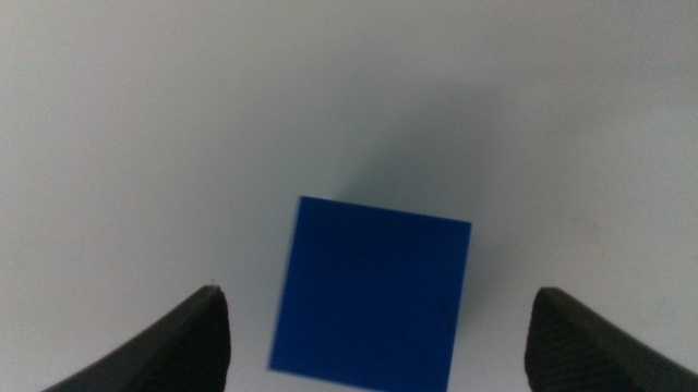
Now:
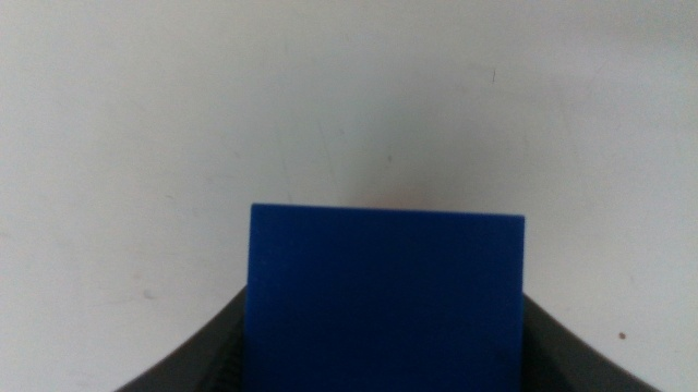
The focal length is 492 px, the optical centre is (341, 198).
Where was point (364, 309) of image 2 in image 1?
moved
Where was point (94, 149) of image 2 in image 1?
out of view
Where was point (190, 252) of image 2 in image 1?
out of view
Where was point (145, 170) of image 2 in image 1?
out of view
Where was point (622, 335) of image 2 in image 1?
out of view
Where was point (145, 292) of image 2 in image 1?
out of view
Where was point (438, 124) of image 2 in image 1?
out of view
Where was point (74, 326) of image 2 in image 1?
out of view
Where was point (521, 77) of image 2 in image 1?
out of view
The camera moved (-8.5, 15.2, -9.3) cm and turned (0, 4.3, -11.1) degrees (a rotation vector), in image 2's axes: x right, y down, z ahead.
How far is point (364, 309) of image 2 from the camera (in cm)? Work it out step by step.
Match in image 1: it moved, so can't triangulate
Depth ~ 8.1 cm
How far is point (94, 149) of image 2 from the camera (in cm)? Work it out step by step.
Match in image 1: out of view, so can't triangulate
Depth ~ 26.1 cm
